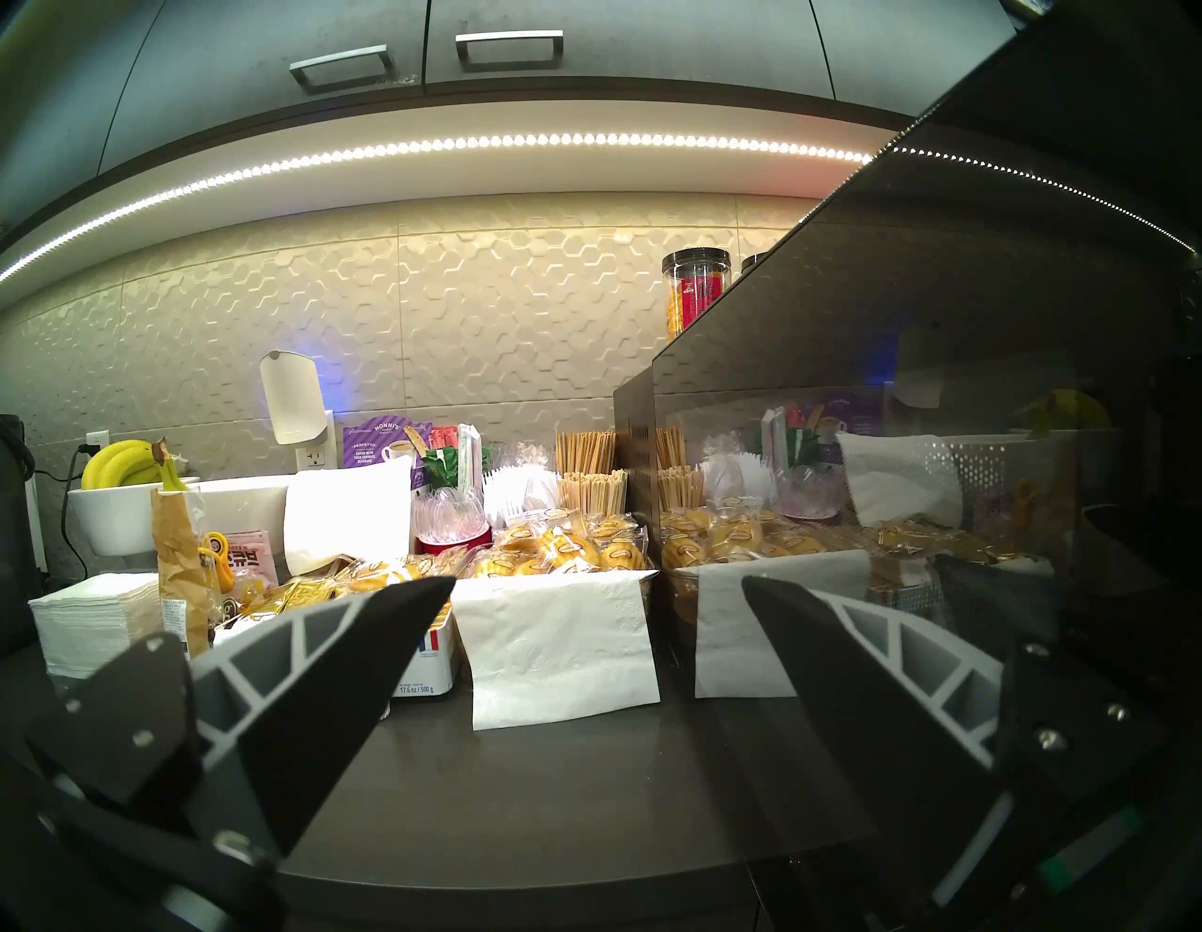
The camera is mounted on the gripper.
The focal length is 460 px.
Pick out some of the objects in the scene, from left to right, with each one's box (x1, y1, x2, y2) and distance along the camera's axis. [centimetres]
- brown paper bag: [150, 489, 222, 658], 39.0 cm
- white paper napkin: [284, 455, 413, 575], 57.0 cm
- purple snack bag: [343, 415, 433, 489], 74.2 cm
- white paper napkin: [451, 572, 660, 730], 39.1 cm
- wrapped pastry: [471, 549, 524, 578], 47.4 cm
- wrapped pastry: [494, 523, 538, 554], 51.3 cm
- wrapped pastry: [539, 528, 601, 569], 45.9 cm
- wrapped pastry: [590, 514, 639, 546], 53.6 cm
- wrapped pastry: [601, 538, 646, 570], 47.6 cm
- clear jar black lid: [662, 247, 731, 275], 60.3 cm

